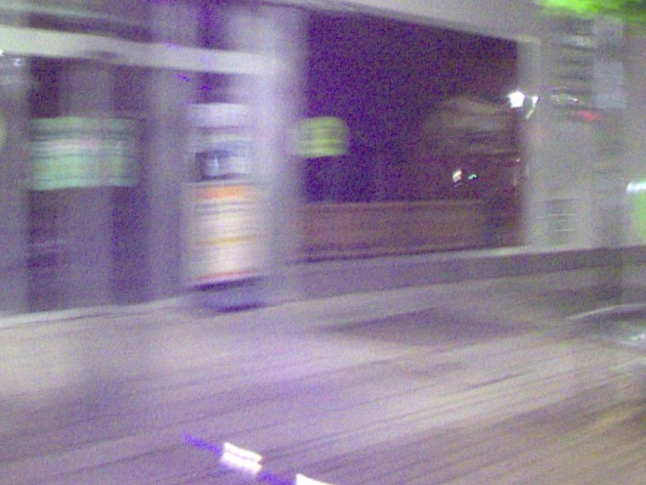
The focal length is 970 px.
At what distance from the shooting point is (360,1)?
10.2 meters

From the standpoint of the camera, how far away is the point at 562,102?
43.6 feet

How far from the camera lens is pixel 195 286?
9.43 metres

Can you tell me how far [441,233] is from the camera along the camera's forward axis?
11865mm

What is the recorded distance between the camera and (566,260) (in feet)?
44.2

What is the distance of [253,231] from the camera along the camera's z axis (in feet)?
30.8

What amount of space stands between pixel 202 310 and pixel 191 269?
0.68m

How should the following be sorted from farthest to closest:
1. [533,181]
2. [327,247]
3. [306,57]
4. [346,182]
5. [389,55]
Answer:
1. [346,182]
2. [306,57]
3. [389,55]
4. [533,181]
5. [327,247]

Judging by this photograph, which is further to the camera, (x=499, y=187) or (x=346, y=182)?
(x=346, y=182)

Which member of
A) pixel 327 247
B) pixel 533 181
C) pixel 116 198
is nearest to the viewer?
pixel 116 198

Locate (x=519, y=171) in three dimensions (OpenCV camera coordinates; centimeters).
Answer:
(252, -90, 1301)

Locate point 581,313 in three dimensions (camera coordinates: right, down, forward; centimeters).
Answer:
(238, 62, 948)

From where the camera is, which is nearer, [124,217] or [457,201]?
[124,217]

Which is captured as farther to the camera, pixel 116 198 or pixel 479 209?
pixel 479 209

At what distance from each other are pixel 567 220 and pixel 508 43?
8.00 feet

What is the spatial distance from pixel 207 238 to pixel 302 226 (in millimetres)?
1597

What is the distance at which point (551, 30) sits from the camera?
42.9ft

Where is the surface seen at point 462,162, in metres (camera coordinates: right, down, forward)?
(1.88, -1.06, 13.55)

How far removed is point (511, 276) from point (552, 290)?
112 centimetres

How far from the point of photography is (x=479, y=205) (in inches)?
488

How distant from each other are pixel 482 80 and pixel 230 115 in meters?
4.94

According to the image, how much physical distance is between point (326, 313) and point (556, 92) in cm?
591

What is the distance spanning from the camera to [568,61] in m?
13.5
